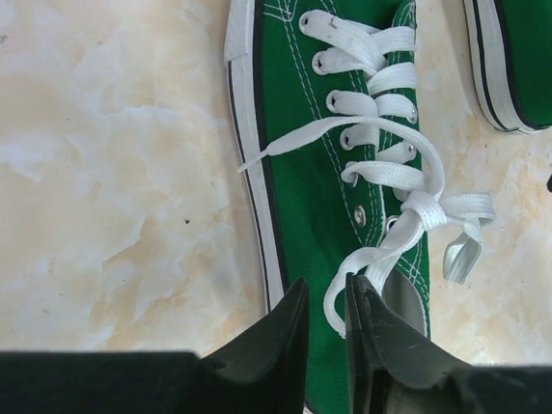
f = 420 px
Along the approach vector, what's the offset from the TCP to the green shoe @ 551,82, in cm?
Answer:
The fingertips would come level with the green shoe @ 551,82 after a forward move of 14.0 cm.
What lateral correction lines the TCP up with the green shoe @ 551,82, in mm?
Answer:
I need to move sideways to line up with the green shoe @ 551,82, and the move is 127 mm to the right.
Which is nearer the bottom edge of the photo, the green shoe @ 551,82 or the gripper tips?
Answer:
The gripper tips are closer to the bottom edge than the green shoe @ 551,82.
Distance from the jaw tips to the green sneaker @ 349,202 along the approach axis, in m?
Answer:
The remaining forward travel before the fingers are even with the green sneaker @ 349,202 is 0.038 m.
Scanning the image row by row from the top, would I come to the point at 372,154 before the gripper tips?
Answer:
Yes.
